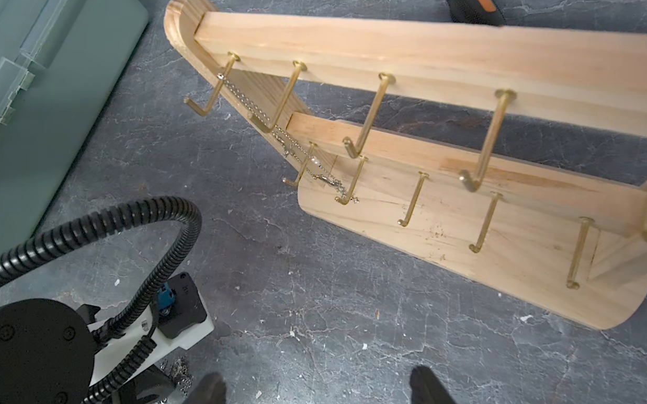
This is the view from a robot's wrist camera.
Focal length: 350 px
<question>Work out whether point [296, 57] or the light-wood jewelry display stand at pixel [473, 56] is the more distant one.</question>
<answer>point [296, 57]</answer>
<question>Work out whether point [583, 343] or point [154, 165] is the more distant one.</question>
<answer>point [154, 165]</answer>
<question>Work out whether point [591, 3] or point [97, 291] is the more distant one.</question>
<answer>point [97, 291]</answer>
<question>Work out whether point [63, 345] or point [204, 230] is the more distant one.</question>
<answer>point [204, 230]</answer>
<question>how far is it the light-wood jewelry display stand at pixel [473, 56] to point [63, 345]
Report lengths in inches.</question>
<answer>8.4</answer>
<question>Point [296, 57] and point [591, 3]: distance in inches?</question>
<answer>11.1</answer>
<question>Point [154, 165] to point [97, 291], how far in inches?</question>
<answer>6.2</answer>
